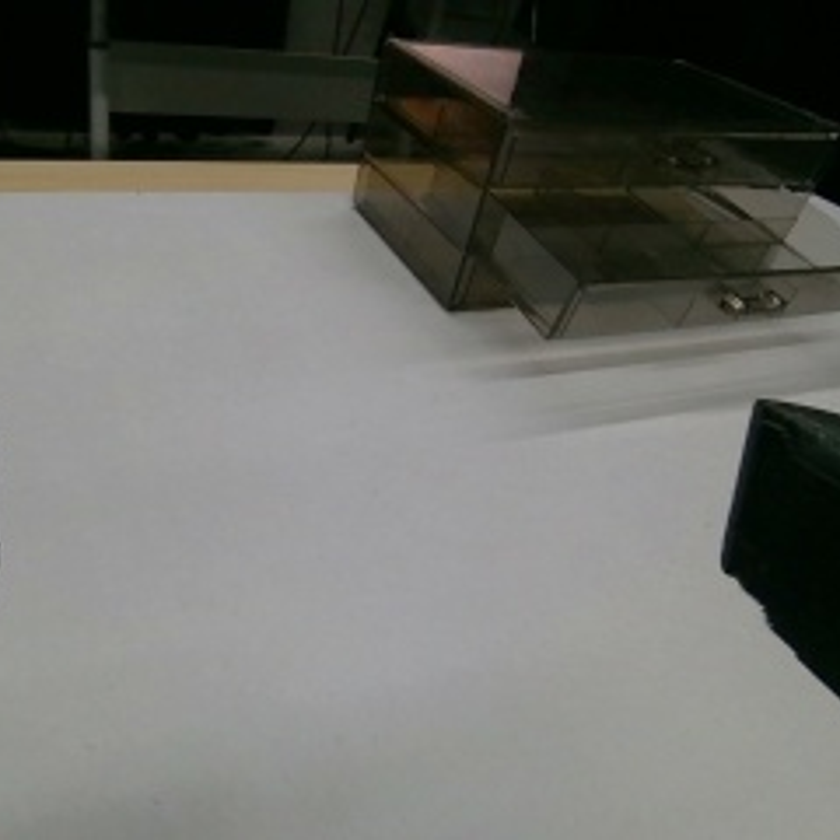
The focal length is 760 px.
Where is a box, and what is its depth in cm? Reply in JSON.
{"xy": [582, 190], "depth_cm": 38.9}
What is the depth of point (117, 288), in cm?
37.6
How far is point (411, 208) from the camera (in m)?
0.430
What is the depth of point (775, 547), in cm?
9.0
